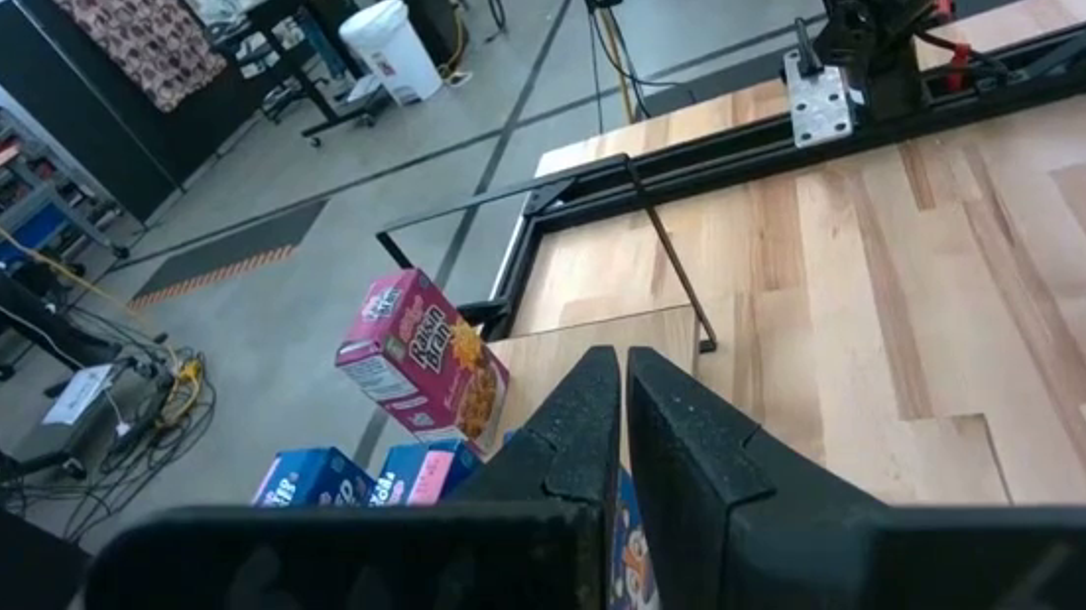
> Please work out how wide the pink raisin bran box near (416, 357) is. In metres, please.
Approximately 0.080 metres
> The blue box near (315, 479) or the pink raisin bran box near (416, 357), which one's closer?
The blue box
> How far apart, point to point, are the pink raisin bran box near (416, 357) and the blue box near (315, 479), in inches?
Approximately 4.1 inches
